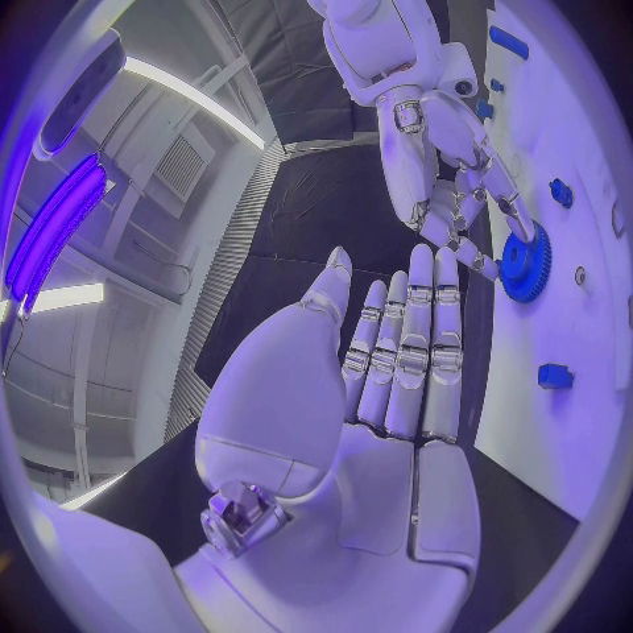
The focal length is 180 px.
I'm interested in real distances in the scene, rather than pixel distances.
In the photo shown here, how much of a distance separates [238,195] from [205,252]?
0.58m

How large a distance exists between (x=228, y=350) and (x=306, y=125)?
1.34 m

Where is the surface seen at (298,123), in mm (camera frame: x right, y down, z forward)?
(-154, -1124, 995)

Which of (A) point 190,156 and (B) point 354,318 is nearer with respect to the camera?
(B) point 354,318

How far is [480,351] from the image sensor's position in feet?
0.54

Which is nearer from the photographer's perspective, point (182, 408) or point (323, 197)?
point (323, 197)

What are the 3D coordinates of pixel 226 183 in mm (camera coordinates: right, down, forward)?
(-1024, -1181, 1594)

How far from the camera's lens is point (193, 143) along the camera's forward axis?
1269 mm

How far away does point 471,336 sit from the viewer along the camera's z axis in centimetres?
19.0

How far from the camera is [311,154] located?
1.17 m

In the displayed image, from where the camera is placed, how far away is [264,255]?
1.11 m

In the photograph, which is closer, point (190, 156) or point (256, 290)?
point (256, 290)

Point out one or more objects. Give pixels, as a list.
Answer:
- flat palm (396, 371)
- gear (526, 264)

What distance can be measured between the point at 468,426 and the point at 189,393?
1.68 meters

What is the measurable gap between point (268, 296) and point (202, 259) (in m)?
1.05

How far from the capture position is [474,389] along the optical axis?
16.1 centimetres

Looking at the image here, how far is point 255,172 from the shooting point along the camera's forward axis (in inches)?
61.96

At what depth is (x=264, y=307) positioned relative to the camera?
99.7 cm
